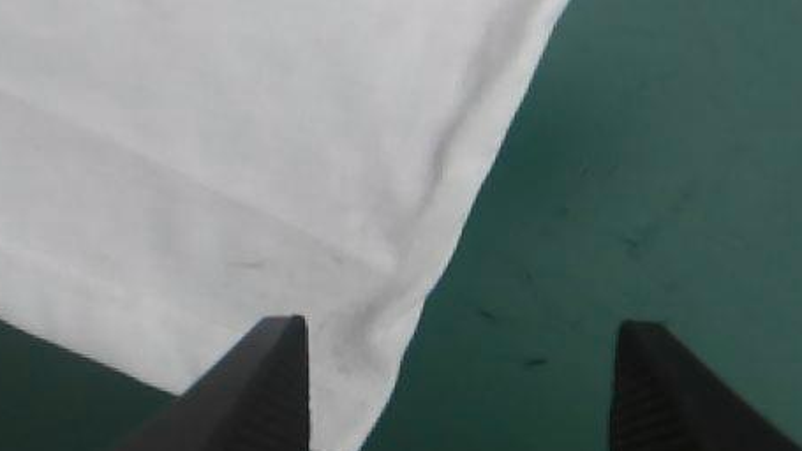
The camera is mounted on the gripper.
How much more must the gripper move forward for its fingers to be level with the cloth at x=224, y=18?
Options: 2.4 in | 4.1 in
4.1 in
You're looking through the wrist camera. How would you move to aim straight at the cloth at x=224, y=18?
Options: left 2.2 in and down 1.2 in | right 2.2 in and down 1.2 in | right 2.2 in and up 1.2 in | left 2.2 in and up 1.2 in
left 2.2 in and up 1.2 in
